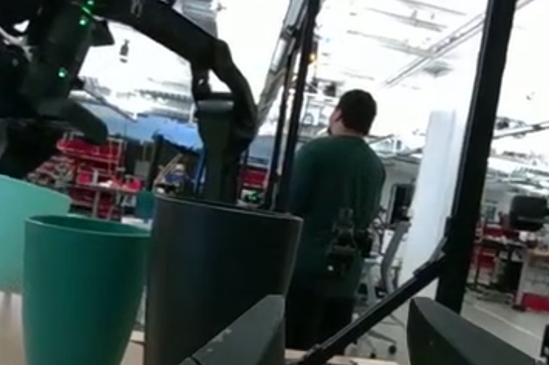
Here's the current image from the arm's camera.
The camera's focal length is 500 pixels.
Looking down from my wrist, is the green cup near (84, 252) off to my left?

yes

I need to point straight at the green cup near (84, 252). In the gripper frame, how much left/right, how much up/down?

14.2 centimeters left, 5.4 centimeters down.

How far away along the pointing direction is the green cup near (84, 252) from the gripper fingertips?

Roughly 17.3 centimeters.

